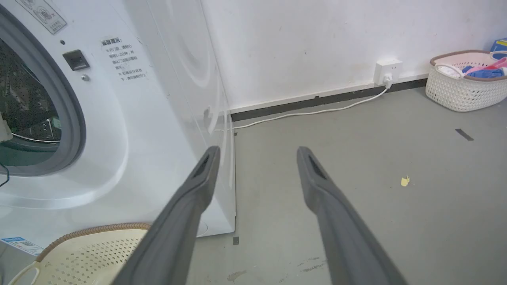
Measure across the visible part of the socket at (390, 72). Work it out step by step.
True size ≈ 10.7 cm
Opposite edges: (374, 72), (400, 72)
Size in pixels = 400 - 374 = 26 px
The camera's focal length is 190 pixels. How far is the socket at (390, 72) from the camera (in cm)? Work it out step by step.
Distance from the camera = focal length * true size / size in pixels = 190 * 10.7 / 26 = 78.2 cm
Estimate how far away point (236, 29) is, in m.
0.672
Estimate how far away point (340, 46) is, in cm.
73.1
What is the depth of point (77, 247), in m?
0.437
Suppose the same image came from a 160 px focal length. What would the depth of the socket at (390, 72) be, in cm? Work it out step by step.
Distance from the camera = focal length * true size / size in pixels = 160 * 10.7 / 26 = 65.8 cm
